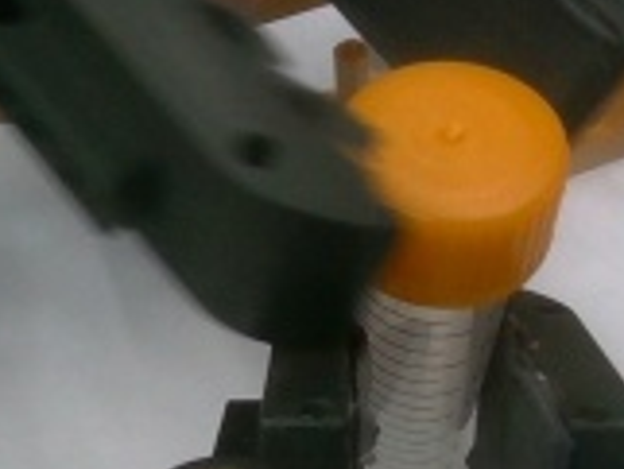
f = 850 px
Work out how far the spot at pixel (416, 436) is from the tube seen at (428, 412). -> In the real scene, the spot at pixel (416, 436) and the tube seen at (428, 412) are separated by 0.5 centimeters, point to point.
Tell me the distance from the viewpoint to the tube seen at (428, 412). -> The camera is separated from the tube seen at (428, 412) by 9.3 centimeters.
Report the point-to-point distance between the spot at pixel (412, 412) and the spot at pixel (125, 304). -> The Euclidean distance from the spot at pixel (412, 412) to the spot at pixel (125, 304) measures 20.2 centimeters.
